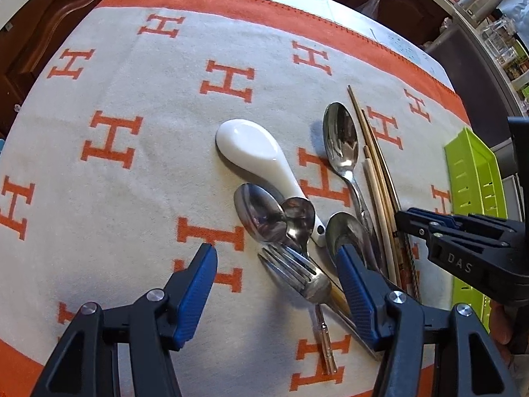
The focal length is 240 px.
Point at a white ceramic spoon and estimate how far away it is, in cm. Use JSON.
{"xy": [243, 142], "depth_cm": 16.9}
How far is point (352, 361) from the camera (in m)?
0.153
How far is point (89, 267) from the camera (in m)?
0.121
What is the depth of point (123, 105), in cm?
16.3
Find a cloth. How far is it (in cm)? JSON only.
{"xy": [112, 182], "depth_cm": 14.4}
